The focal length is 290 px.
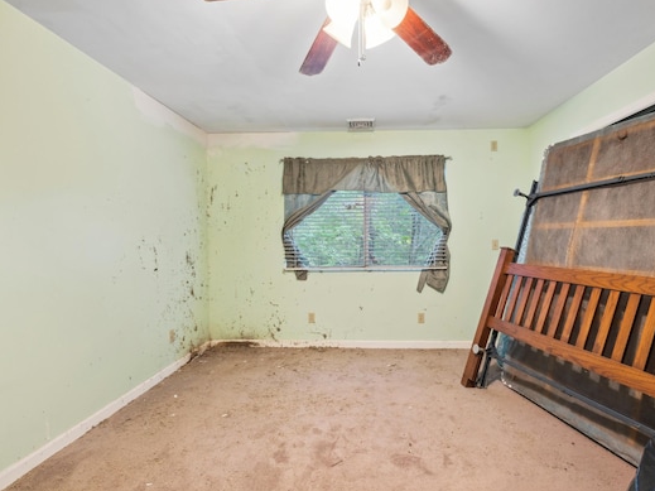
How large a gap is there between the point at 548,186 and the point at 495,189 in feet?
2.82

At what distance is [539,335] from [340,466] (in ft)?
4.51

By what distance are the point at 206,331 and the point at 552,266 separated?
319cm

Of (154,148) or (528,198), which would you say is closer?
(528,198)

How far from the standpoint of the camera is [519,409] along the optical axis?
1817mm

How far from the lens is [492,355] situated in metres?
2.08

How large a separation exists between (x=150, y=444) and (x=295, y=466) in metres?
0.87

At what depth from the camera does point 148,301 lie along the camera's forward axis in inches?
95.9

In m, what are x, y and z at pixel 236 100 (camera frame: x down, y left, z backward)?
(-1.16, 0.70, -2.42)

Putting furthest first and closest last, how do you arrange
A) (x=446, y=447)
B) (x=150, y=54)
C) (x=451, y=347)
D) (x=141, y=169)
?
(x=451, y=347) → (x=141, y=169) → (x=150, y=54) → (x=446, y=447)

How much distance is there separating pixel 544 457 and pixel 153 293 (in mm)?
2798

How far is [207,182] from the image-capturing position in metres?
3.23

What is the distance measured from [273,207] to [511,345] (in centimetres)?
251

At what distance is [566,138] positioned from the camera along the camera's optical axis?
7.26 feet

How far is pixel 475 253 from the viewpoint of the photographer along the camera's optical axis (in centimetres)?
291

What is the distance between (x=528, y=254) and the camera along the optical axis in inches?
82.3

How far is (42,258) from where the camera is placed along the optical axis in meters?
1.71

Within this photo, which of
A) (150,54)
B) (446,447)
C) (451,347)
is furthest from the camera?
(451,347)

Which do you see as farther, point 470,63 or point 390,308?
point 390,308

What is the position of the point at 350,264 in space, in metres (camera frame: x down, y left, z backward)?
(0.20, -0.27, -3.09)

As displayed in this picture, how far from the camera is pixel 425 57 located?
1.38m

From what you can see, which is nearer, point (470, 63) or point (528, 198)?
point (470, 63)

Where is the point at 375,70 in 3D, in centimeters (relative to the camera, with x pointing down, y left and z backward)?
(-115, -33, -189)
